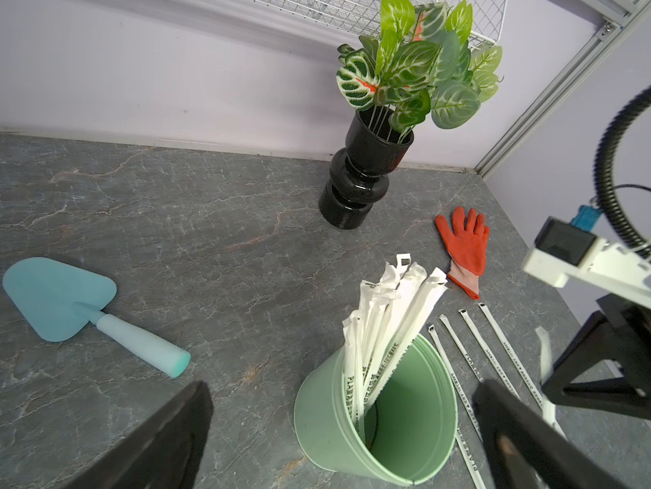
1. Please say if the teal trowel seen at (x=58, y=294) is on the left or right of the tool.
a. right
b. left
b.
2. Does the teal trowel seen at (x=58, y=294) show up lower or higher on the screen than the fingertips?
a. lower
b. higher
b.
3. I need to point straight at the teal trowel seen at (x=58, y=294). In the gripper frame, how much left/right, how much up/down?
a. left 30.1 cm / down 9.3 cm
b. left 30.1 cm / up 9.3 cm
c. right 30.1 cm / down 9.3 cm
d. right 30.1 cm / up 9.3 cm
a.
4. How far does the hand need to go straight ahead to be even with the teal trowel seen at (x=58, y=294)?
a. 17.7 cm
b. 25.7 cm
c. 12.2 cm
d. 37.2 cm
a.
